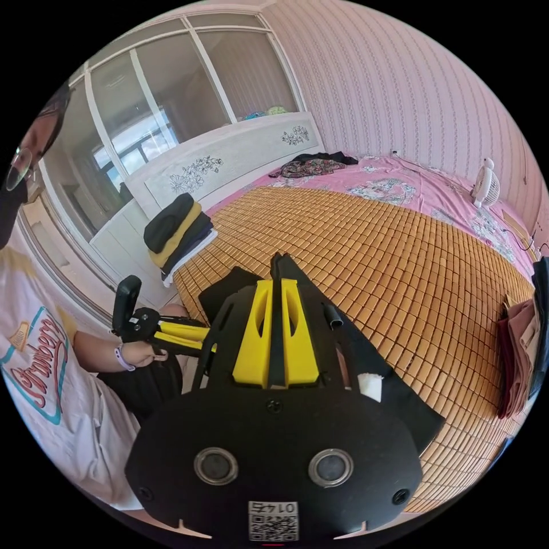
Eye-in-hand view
The spot at (186, 176) and the spot at (326, 178): distance? In inches, please. No need to be exact.
Answer:
36 in
How far away from the viewer does the spot at (376, 291) sit? In inches, please. No need to be exact.
Answer:
13 in
Check: the spot at (290, 247) nearer than 45 in to camera? Answer yes or no.
Answer:
yes
